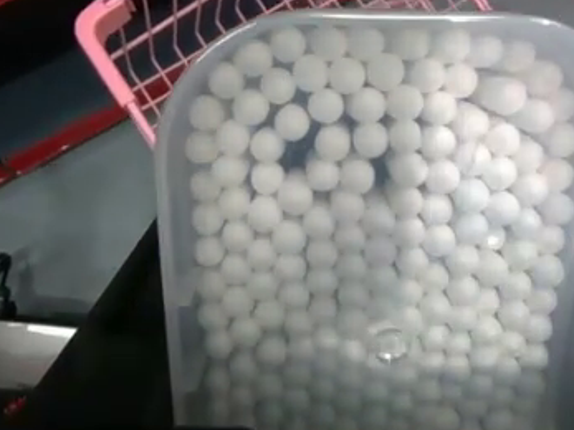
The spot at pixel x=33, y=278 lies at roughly 44.0 inches from the camera.
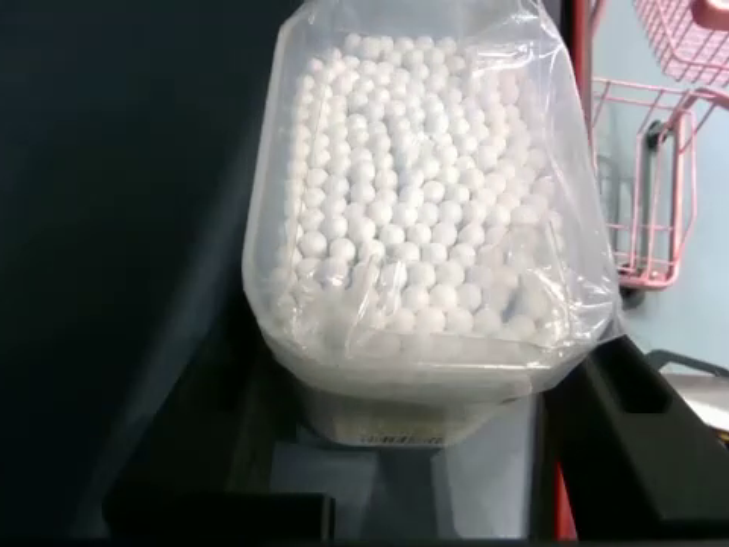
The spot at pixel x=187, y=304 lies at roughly 7.3 inches from the camera.
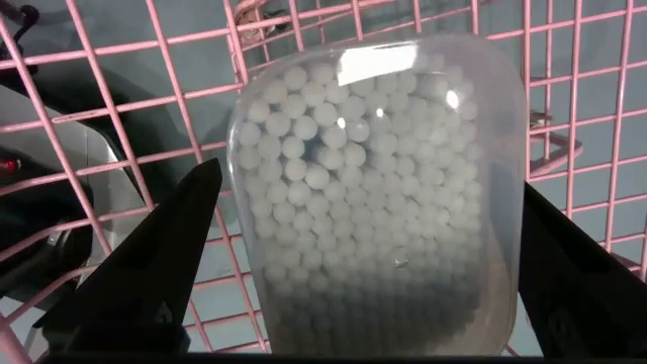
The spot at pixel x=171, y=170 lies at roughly 30.4 inches from the camera.
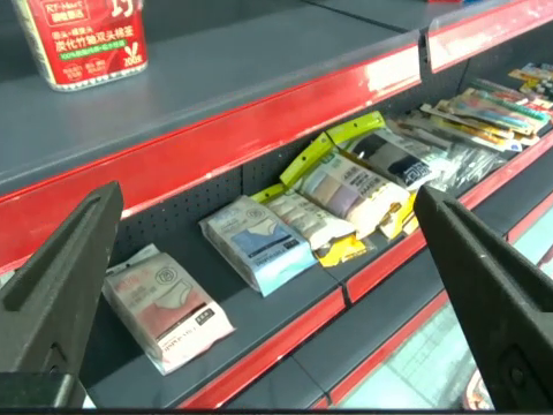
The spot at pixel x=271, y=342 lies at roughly 24.4 inches from the camera.
